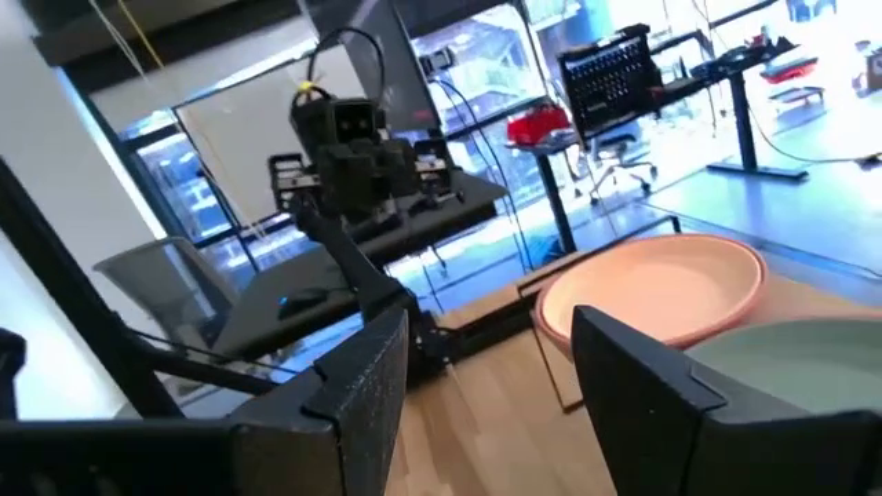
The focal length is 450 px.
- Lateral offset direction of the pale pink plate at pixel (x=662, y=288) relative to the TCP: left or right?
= right
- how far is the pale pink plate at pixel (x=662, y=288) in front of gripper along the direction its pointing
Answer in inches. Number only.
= 11.6
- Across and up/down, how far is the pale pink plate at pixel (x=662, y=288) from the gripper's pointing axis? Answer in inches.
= right by 7.7, then down by 5.3
